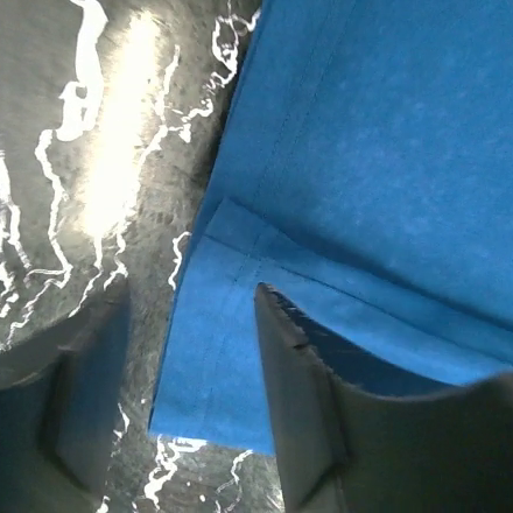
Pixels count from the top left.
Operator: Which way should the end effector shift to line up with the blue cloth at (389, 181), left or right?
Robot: right
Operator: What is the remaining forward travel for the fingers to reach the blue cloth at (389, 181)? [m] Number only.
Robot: 0.044
